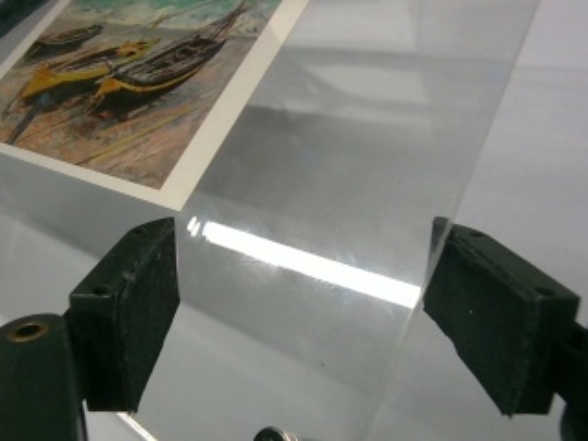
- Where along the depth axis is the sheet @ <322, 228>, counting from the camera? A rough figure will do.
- 186 mm.
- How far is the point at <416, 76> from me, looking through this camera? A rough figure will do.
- 235 mm.
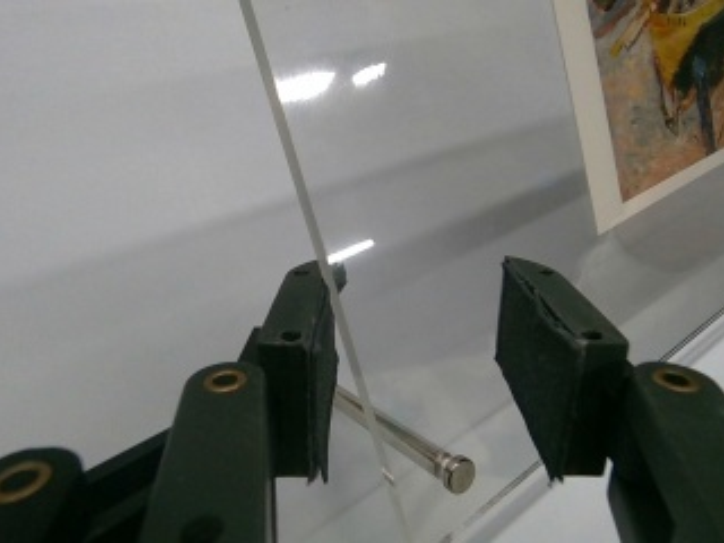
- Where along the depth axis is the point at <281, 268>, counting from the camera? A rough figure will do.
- 191 mm.
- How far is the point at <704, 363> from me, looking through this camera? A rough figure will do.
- 194 mm.
